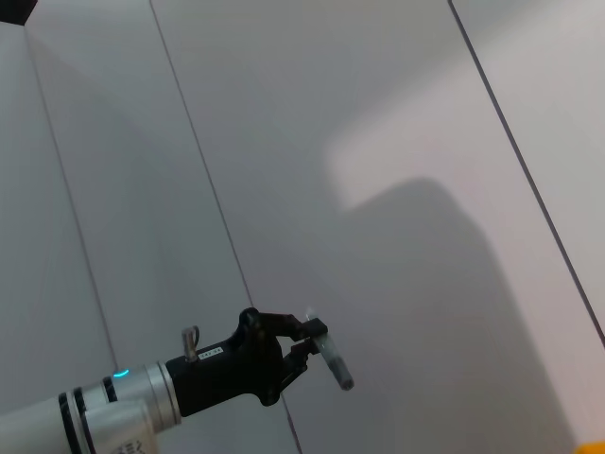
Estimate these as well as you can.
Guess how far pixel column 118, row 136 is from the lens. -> 98.4 centimeters
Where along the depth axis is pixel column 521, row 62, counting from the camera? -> 52.4 centimeters
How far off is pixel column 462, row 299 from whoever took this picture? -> 57.3 centimeters
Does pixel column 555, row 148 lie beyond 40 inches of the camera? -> no
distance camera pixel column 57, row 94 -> 111.4 centimeters
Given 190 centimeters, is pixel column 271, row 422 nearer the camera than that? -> yes
